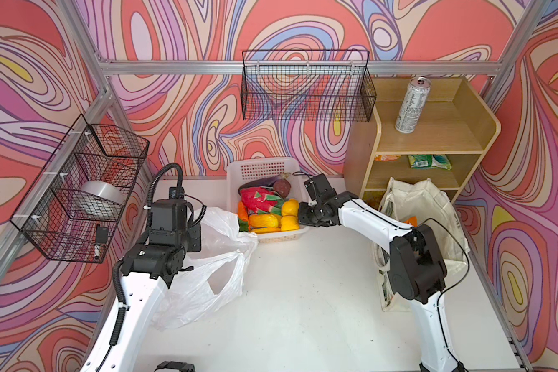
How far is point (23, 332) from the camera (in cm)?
65.5
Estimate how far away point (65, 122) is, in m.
0.779
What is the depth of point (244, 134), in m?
1.131
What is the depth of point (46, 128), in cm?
72.8
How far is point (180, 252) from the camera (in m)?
0.555
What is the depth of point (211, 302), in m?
0.720
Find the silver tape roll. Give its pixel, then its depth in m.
(105, 189), 0.749 m
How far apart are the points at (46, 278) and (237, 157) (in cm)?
71.4
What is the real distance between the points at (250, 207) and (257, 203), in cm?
4.0
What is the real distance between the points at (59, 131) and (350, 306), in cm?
90.8
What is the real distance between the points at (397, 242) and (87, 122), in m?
0.839
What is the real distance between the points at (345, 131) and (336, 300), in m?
0.609
